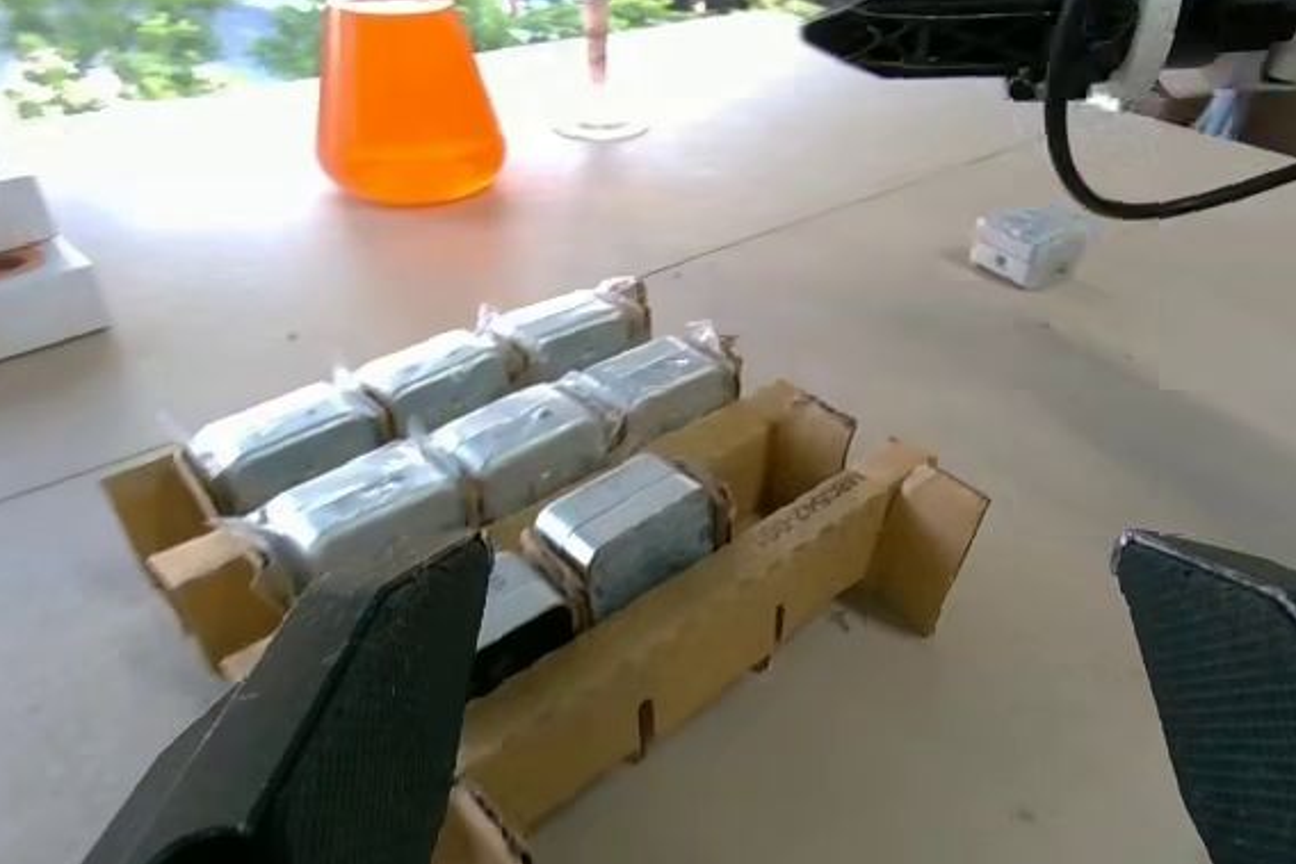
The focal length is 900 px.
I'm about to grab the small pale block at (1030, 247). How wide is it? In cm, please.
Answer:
around 5.3 cm
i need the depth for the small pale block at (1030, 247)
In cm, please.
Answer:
around 42.5 cm
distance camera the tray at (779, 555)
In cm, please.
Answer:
around 22.4 cm
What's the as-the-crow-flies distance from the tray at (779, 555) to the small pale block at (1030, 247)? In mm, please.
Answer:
around 275 mm
